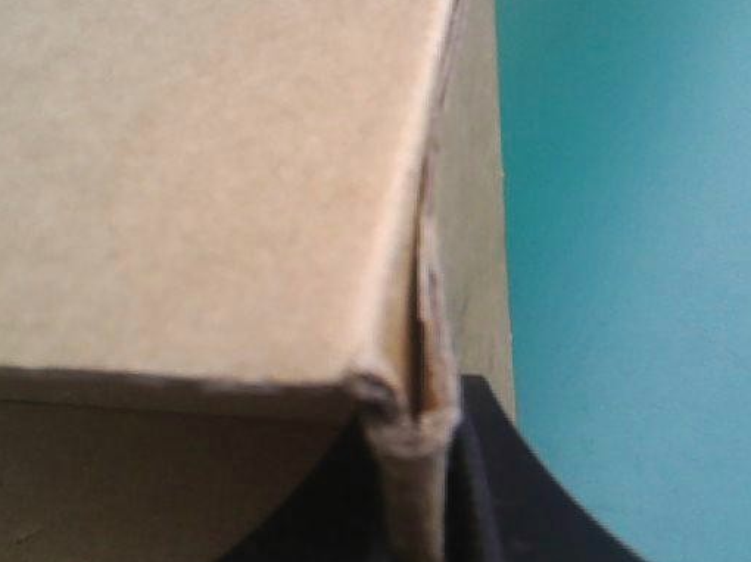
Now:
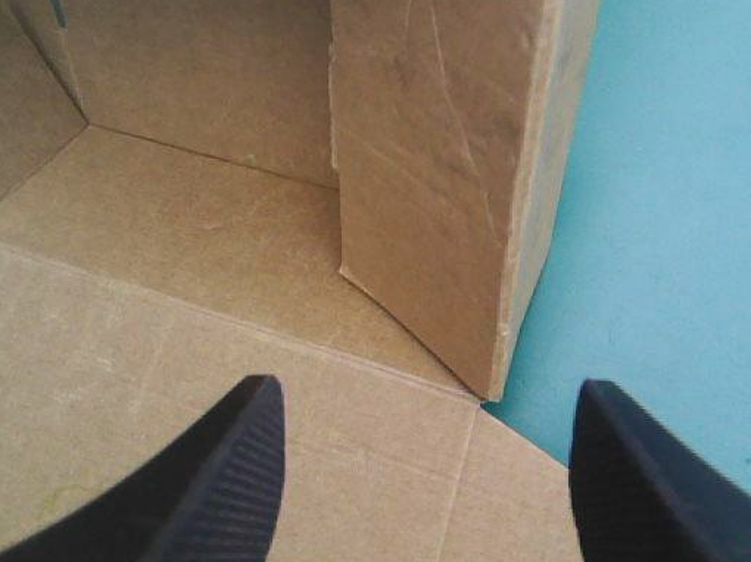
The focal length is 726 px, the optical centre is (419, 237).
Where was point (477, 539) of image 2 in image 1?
out of view
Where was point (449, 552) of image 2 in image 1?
out of view
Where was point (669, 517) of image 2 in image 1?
on the gripper
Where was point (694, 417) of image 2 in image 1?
out of view
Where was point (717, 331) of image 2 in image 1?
out of view
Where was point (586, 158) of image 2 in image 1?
[703, 234]
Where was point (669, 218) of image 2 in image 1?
out of view
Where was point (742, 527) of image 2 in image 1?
on the gripper
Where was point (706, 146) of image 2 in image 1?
out of view
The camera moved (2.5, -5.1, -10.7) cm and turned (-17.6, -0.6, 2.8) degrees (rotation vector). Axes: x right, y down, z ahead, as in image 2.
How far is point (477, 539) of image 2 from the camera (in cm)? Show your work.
Match in image 1: out of view, so can't triangulate
Depth by eye ≈ 32.3 cm
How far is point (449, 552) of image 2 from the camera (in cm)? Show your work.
Match in image 1: out of view, so can't triangulate
Depth by eye ≈ 32.3 cm
